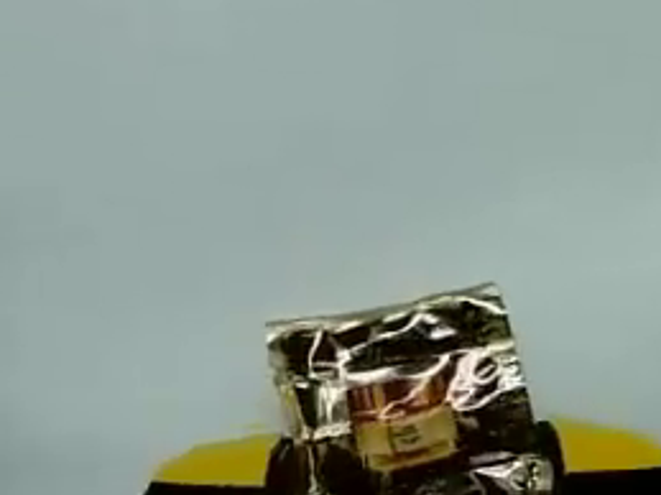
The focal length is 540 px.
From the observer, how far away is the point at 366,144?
206 millimetres

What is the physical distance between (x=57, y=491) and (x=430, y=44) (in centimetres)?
23.8

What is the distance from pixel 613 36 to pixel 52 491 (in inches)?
12.20

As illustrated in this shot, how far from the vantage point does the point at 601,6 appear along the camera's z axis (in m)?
0.246

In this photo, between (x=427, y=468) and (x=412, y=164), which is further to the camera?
(x=412, y=164)

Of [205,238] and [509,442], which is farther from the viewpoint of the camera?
[205,238]

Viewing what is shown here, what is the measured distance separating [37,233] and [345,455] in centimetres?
15.5

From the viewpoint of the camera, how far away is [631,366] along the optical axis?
0.148 metres

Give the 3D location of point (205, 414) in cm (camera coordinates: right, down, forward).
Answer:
(-3.9, 5.1, 15.6)

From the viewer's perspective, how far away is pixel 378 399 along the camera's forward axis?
0.410 ft

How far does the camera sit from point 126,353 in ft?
0.553

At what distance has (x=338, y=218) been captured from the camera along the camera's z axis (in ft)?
0.621

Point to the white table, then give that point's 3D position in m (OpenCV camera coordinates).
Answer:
[338, 57], at (0.002, -0.086, 0.236)

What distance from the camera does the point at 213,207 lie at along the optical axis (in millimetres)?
197

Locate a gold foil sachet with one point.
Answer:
[401, 409]

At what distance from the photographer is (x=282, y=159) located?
0.206 m

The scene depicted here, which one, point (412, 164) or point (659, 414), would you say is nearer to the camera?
point (659, 414)

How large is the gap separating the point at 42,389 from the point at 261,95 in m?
0.149

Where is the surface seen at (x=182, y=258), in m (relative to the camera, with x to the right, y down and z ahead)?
(-0.052, 0.005, 0.186)
